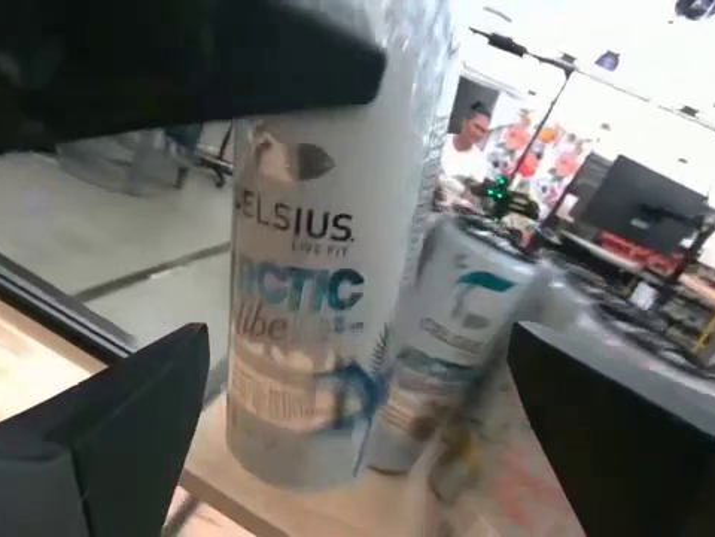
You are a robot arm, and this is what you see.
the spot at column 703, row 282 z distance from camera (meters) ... 3.57
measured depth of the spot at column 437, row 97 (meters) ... 0.12
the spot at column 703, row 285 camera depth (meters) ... 3.49
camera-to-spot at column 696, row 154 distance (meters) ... 4.32
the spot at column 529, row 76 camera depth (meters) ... 3.43
